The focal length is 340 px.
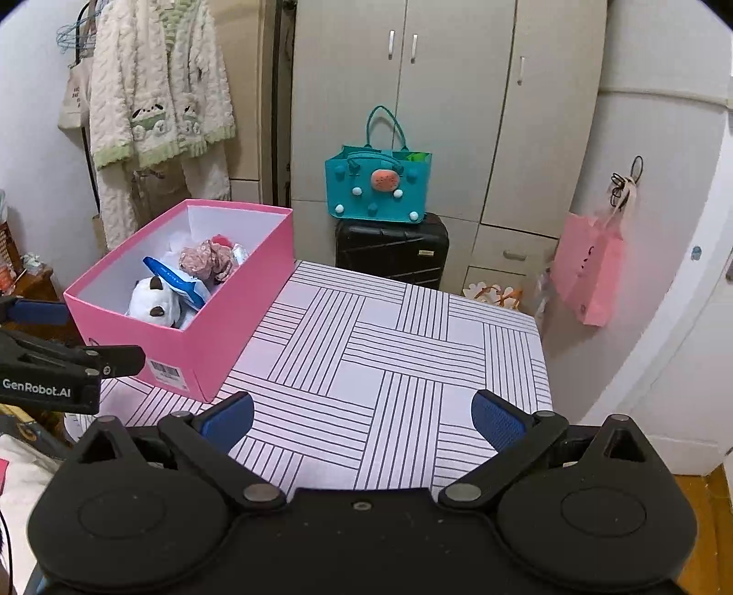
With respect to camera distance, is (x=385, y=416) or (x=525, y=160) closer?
(x=385, y=416)

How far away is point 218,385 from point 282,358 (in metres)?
0.087

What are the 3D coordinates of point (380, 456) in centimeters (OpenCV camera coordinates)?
(2.0, 13.6, 31.7)

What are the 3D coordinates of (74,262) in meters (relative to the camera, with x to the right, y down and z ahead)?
(-1.335, -0.260, 1.163)

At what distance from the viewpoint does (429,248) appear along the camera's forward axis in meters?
1.032

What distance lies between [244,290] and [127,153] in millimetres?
756

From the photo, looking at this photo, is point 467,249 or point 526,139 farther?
point 467,249

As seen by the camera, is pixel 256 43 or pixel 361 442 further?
pixel 256 43

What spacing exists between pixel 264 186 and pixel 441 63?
0.848 meters

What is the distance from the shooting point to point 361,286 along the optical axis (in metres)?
0.539

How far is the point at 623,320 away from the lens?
70.8cm

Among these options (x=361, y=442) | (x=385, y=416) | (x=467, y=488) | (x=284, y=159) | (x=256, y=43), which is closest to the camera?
(x=467, y=488)

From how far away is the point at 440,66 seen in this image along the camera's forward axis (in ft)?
2.785

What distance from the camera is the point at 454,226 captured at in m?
1.208

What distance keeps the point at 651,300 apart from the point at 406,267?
2.425 ft

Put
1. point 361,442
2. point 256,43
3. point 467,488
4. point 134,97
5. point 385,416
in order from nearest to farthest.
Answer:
point 467,488 < point 361,442 < point 385,416 < point 134,97 < point 256,43

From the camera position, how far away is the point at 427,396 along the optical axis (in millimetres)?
380

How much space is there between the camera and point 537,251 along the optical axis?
1.220 metres

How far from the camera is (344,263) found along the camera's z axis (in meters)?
1.086

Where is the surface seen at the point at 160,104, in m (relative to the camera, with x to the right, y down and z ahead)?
(-0.606, -0.647, 0.751)

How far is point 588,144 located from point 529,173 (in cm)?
29.5

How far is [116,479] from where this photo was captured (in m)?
0.049

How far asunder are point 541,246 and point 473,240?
0.948 feet
